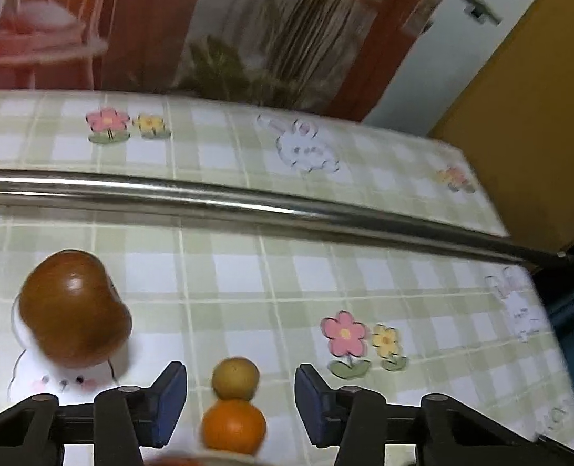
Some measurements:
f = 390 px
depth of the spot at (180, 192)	28.1 centimeters
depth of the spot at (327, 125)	47.4 centimeters
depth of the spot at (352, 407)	9.2 centimeters
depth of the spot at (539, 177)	53.5 centimeters
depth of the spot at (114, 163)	30.6 centimeters
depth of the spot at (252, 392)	22.5 centimeters
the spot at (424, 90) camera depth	108.1 centimeters
